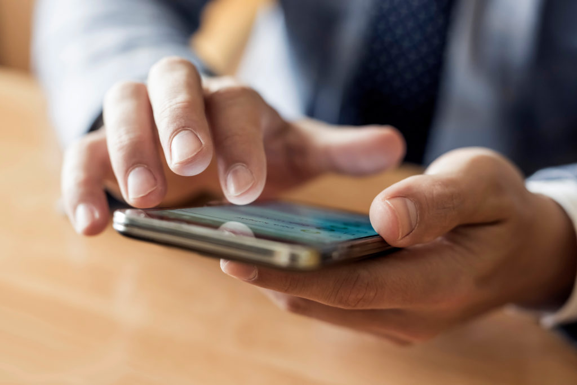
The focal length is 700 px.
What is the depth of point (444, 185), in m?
0.286
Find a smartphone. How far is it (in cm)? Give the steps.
Position in the image: (258, 233)
Edge pixels: (113, 224), (392, 249)
Apparent size = sqrt((392 - 113)^2 + (249 - 224)^2) = 280 px
Physical size ≈ 9.2 cm
Distance from the camera = focal length * physical size / apparent size = 700 * 9.2 / 280 = 23.0 cm
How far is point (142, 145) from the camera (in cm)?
30.6
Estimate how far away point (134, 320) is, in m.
0.328
